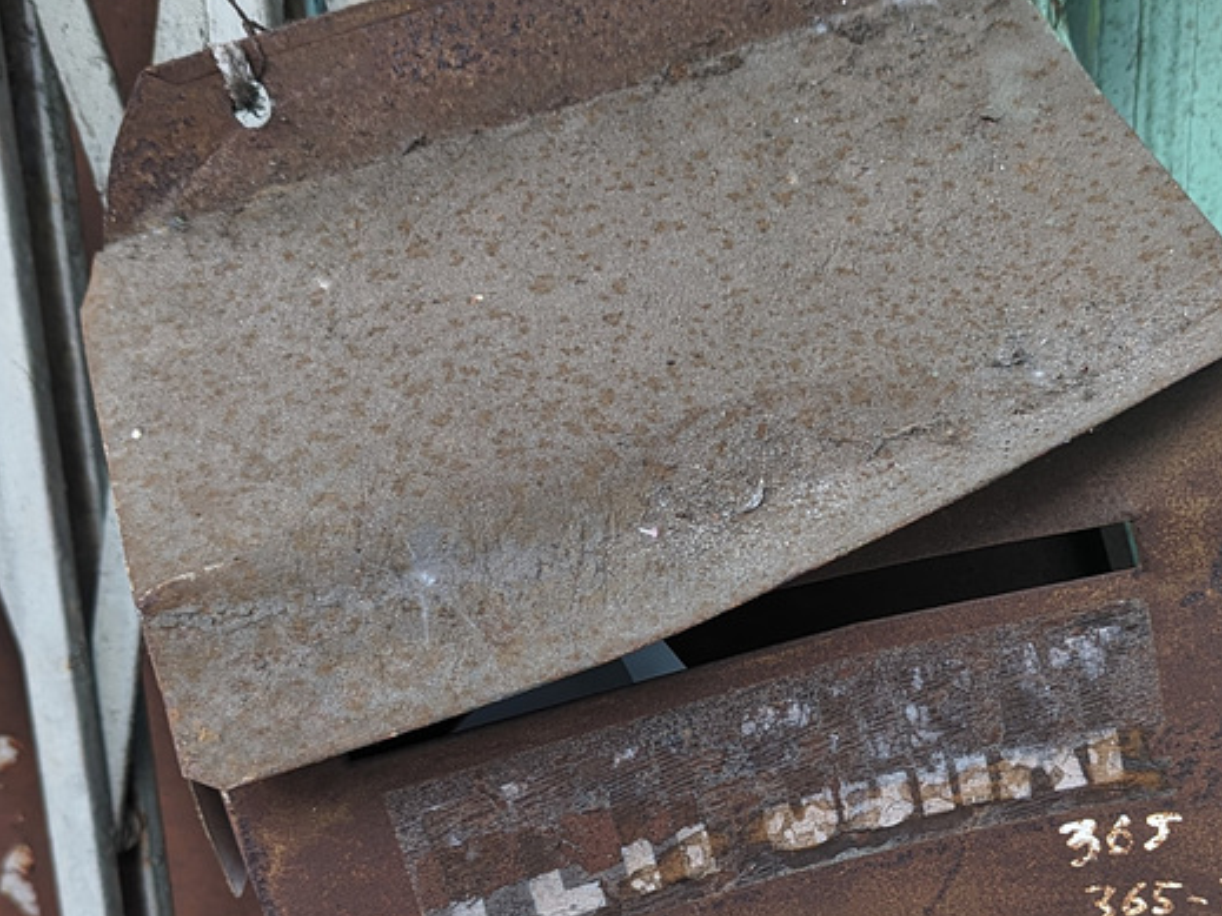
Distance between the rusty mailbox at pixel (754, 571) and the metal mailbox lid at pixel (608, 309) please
~0.074 m

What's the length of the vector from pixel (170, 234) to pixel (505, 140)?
~0.085 m

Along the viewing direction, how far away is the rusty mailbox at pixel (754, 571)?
~0.365 m

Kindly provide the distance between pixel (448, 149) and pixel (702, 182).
~0.067 m

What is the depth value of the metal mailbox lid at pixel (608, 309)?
~0.383 m

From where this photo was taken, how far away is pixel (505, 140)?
~0.407 m

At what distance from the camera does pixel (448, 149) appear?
~0.408 m

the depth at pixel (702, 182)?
~0.395 m

